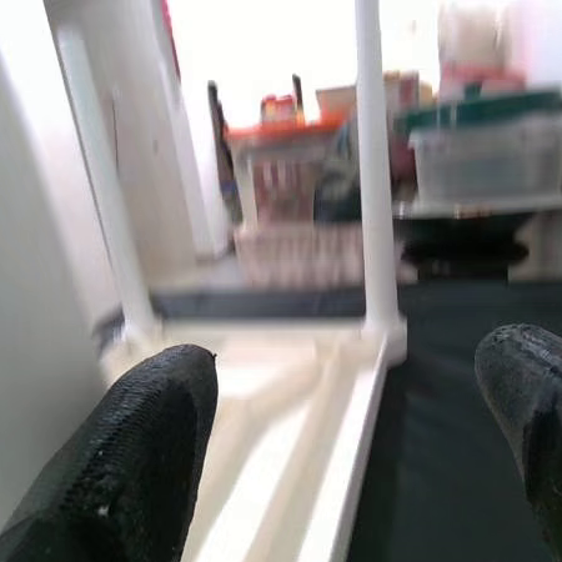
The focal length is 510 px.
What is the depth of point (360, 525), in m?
0.383
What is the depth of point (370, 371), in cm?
56.4
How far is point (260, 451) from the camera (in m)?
0.461
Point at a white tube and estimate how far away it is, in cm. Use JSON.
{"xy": [135, 305], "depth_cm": 69.7}
